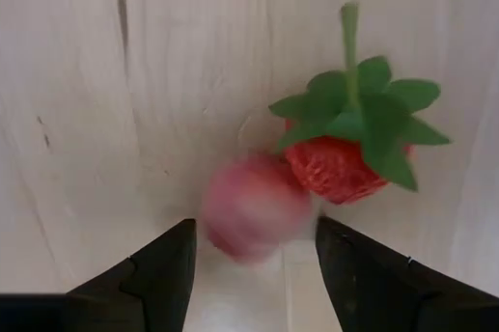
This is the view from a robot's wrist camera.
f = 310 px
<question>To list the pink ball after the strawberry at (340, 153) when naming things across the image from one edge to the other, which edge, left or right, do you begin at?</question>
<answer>Right.</answer>
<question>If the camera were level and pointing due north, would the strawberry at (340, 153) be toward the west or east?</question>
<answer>East.</answer>
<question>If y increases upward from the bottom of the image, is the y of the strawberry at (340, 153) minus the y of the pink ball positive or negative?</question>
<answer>Positive.</answer>
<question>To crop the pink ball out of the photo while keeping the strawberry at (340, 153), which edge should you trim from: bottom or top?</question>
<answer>Bottom.</answer>
